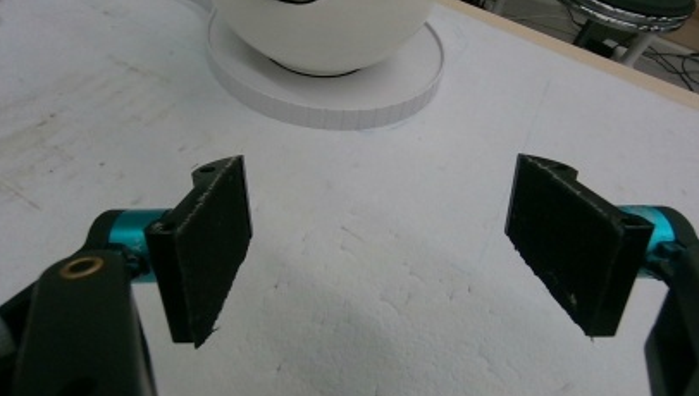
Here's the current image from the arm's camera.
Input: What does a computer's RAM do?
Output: RAM temporarily holds the data and programs that the computer is currently using.
Input: Would you say pixel column 402, row 291 lies more than 0.08 meters from where the camera is?
Output: yes
Input: Pixel column 140, row 348 and the spot seen at column 326, row 26: which is further from the camera?
Output: Of pixel column 140, row 348 and the spot seen at column 326, row 26, the camera is farther from the spot seen at column 326, row 26.
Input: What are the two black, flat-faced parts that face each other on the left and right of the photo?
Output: Gripper fingers
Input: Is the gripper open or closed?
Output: Open
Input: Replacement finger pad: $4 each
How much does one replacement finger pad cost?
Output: One replacement finger pad costs $4.
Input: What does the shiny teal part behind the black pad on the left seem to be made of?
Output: Metal
